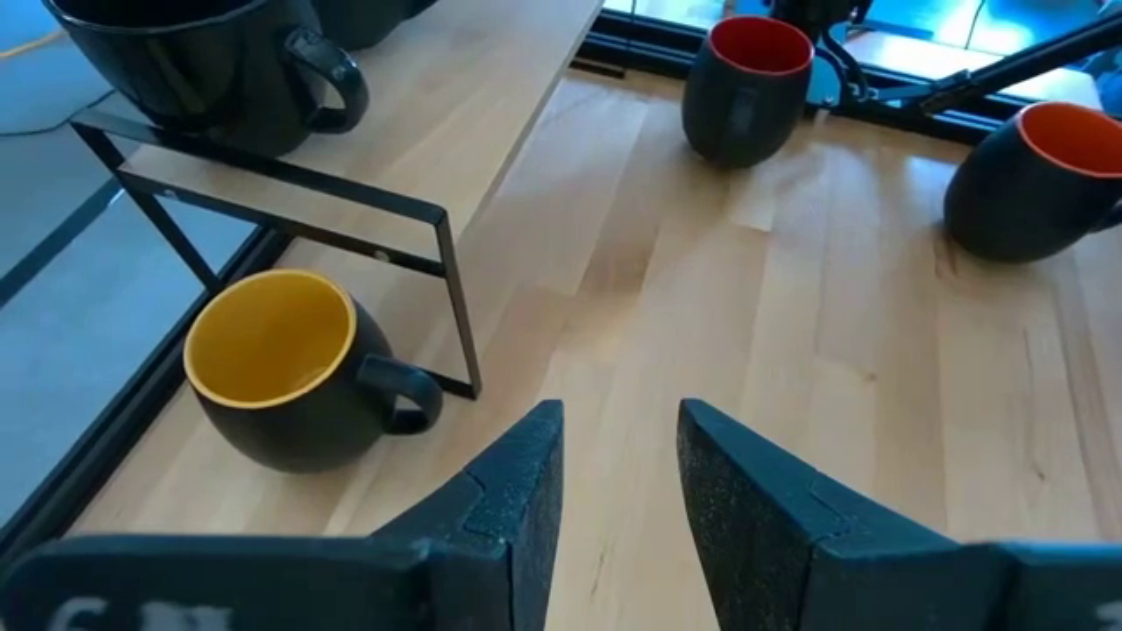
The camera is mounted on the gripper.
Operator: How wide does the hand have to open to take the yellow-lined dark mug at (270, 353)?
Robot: 0.119 m
